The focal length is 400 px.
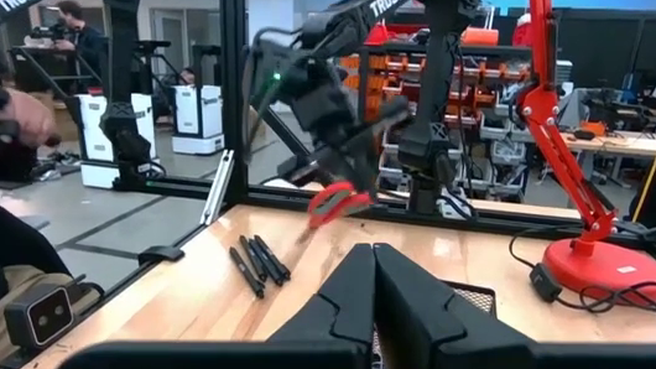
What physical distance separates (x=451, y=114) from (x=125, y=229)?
2154 mm

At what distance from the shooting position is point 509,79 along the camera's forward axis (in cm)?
215.0

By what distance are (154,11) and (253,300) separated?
15.872 ft

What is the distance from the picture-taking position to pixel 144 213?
2.855 m

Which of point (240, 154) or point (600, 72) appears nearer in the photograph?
point (240, 154)

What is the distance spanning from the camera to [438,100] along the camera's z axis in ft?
2.168

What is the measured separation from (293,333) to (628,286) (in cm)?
56.8

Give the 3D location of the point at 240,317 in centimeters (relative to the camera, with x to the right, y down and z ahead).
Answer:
(-9.8, 14.9, 44.6)

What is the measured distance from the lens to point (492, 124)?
2.213m

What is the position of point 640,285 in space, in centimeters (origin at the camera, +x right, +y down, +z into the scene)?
(38.1, 12.3, 47.8)

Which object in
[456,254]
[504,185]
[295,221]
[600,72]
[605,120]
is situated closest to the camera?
[456,254]

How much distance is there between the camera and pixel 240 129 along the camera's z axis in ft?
2.462

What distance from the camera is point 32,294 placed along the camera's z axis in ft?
1.254

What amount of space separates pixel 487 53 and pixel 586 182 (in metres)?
1.854

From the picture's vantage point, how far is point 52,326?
0.389m

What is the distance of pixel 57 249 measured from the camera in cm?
229.8

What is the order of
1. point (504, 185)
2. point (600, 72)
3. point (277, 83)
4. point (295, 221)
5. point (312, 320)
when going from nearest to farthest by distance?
point (312, 320)
point (277, 83)
point (295, 221)
point (504, 185)
point (600, 72)

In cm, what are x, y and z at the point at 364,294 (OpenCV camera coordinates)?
(0.7, 2.0, 7.4)

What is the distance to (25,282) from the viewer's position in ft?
1.663

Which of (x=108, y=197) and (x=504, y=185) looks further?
(x=108, y=197)

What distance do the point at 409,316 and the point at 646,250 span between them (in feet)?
2.489

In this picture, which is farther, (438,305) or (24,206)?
(24,206)

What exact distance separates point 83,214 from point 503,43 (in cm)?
291.7
